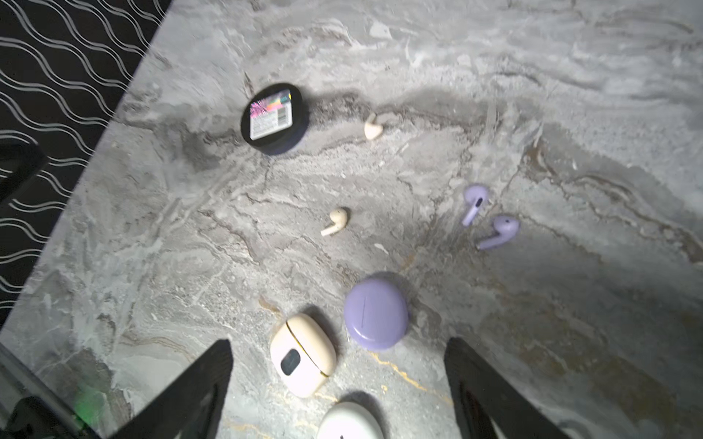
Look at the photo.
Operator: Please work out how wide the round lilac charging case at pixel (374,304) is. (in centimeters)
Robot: 5.0 cm wide.
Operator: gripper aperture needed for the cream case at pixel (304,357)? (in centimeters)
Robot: Maybe 4.6 cm.
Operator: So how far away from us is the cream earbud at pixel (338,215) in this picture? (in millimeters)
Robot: Estimated at 230 mm.
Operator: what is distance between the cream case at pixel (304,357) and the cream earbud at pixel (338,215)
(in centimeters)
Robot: Around 11.3 cm, point to point.
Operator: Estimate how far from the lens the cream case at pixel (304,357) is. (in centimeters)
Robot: It's 19.0 cm away.
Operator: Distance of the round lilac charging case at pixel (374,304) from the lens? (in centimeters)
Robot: Its depth is about 19.2 cm.
